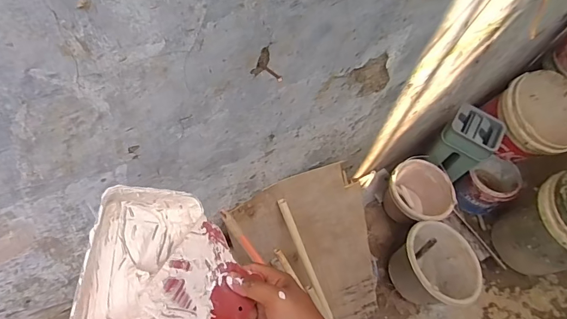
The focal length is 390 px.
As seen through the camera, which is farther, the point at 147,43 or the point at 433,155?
the point at 433,155

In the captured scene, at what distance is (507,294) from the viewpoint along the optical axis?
64.03 inches

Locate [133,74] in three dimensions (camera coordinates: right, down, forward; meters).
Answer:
(-0.166, -0.094, 0.425)

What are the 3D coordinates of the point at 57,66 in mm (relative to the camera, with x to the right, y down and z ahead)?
(-212, -88, 356)

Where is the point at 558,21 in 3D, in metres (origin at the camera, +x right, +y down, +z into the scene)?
(1.053, -0.529, 1.591)

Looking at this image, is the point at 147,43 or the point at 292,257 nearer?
the point at 147,43

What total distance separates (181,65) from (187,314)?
28.1 cm

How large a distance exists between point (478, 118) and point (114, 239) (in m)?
1.502

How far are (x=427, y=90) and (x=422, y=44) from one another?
0.361m

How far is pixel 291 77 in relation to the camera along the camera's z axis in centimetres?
64.6

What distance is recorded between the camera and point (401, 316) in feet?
4.964

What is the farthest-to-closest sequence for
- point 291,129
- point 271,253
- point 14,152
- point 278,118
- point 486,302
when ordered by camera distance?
1. point 486,302
2. point 271,253
3. point 291,129
4. point 278,118
5. point 14,152

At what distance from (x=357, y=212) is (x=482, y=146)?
0.617 m

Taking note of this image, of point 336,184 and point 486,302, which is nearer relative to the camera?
point 336,184

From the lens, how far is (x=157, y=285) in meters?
0.380

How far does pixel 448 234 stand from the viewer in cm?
152.4

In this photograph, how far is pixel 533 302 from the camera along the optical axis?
5.354 ft

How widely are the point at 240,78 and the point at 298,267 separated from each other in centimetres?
74.7

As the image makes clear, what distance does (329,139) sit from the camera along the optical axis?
999 millimetres

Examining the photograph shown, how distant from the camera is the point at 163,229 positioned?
1.472 ft

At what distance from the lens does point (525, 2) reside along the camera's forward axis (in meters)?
1.124

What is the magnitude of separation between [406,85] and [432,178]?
2.247 ft

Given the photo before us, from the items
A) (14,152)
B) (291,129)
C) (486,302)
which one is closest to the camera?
(14,152)
